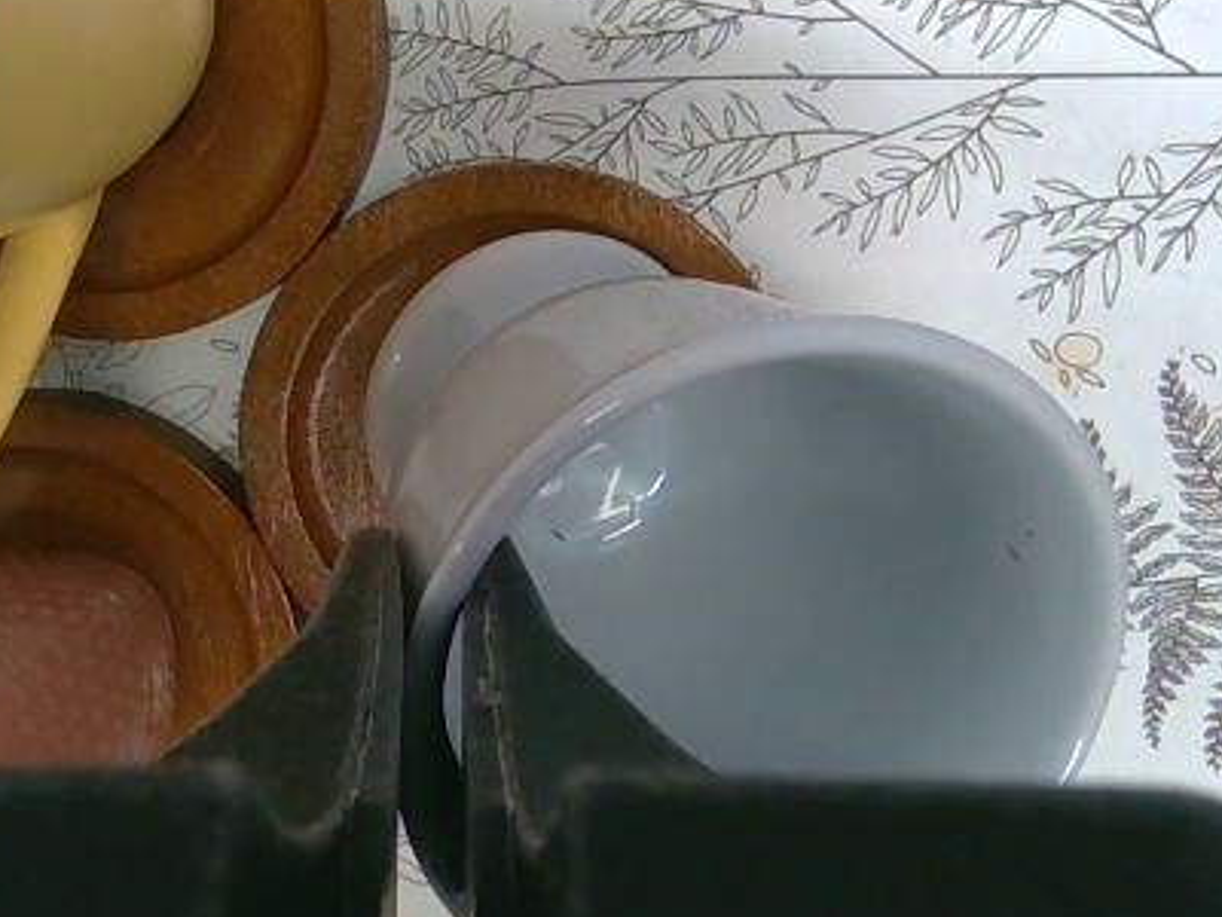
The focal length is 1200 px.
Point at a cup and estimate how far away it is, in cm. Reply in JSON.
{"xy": [829, 539], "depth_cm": 17.0}
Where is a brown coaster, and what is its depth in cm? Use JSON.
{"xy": [264, 157], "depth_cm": 22.3}
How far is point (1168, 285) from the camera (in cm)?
21.5
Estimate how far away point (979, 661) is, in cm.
15.4
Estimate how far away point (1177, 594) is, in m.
0.228
